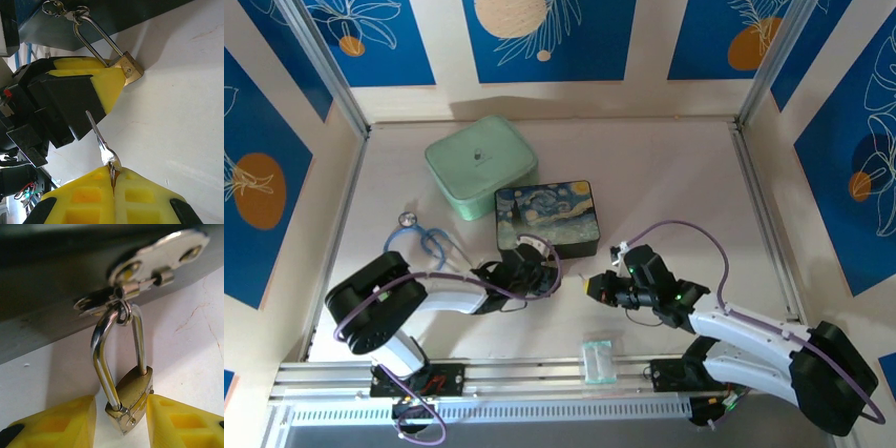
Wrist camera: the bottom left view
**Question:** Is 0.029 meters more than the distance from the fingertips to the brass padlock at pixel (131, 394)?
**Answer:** Yes

